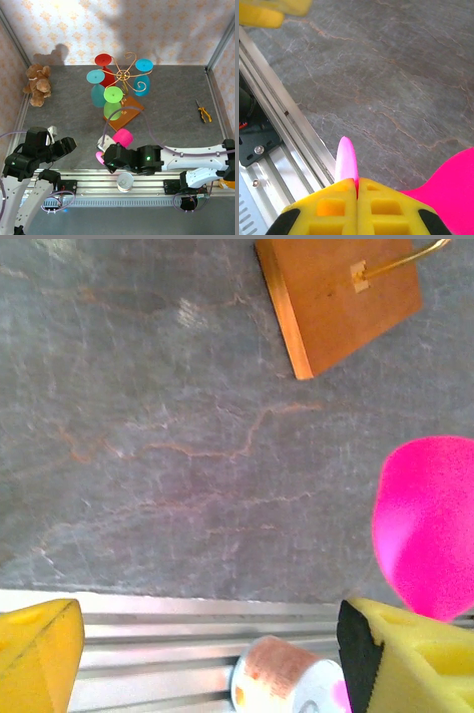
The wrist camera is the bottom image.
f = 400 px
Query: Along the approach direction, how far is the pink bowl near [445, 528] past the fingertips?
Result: Around 11.7 cm to go.
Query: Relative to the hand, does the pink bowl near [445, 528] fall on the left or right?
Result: The answer is right.
